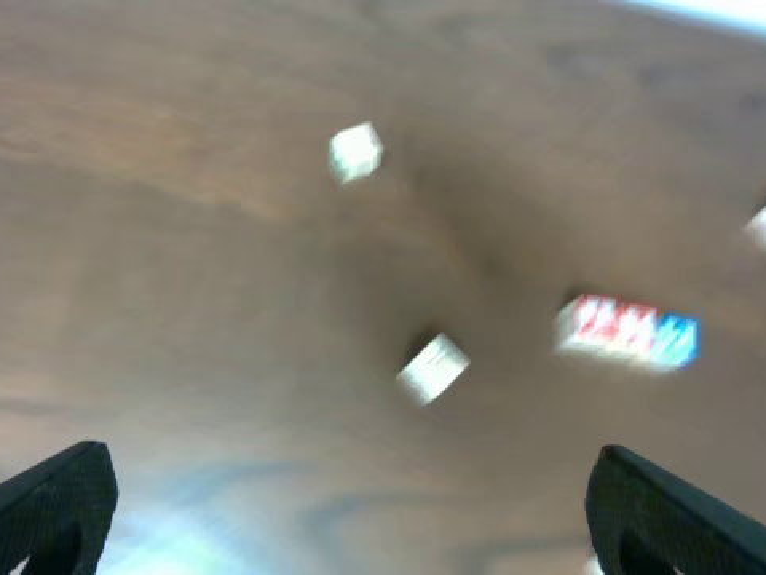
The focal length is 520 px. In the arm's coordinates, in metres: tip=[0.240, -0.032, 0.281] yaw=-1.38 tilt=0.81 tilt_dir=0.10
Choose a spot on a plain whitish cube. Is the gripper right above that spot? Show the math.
Plain whitish cube: at (355, 146)
Spot straight below the gripper: (304, 473)
Error right in the picture ≈ 0.032 m
Error up in the picture ≈ 0.254 m
Picture right, in the arm's axes = (cos(yaw), sin(yaw)) = (cos(-1.38), sin(-1.38)) = (0.190, -0.982)
Picture up, in the arm's axes = (-sin(yaw), cos(yaw)) = (0.982, 0.190)
Move = error right × picture right + error up × picture up = 0.032 × (0.190, -0.982) + 0.254 × (0.982, 0.190) = (0.256, 0.017) m
Goal = tip + move = (0.240, -0.032) + (0.256, 0.017) = (0.496, -0.015) m
Distance to move = √(0.256² + 0.017²) = 0.257 m
Lined up (within 0.02 m)? 0.257 ≥ 0.02, so no
